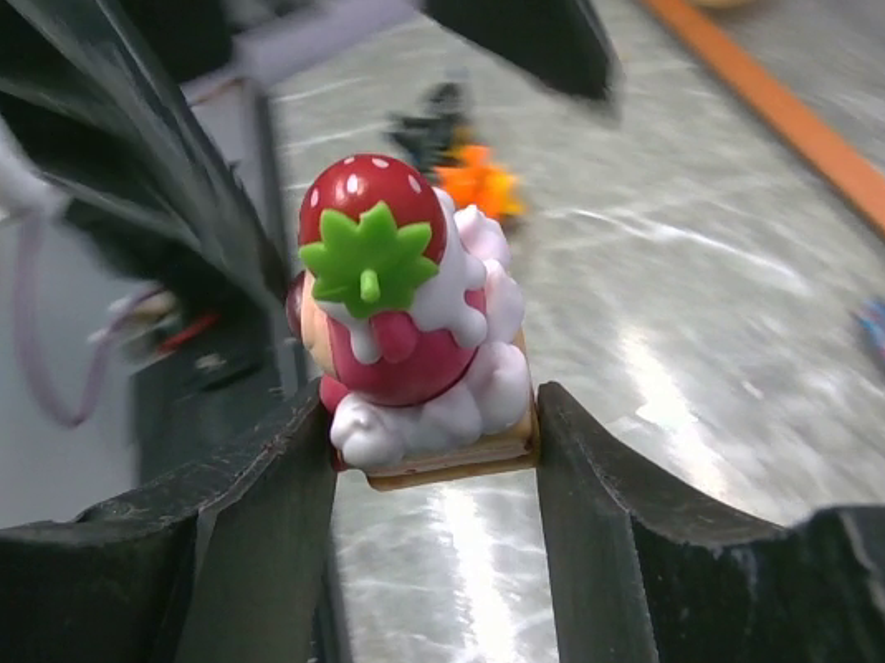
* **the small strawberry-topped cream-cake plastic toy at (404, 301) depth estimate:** 94 millimeters.
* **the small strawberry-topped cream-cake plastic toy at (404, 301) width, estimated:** 41 millimeters.
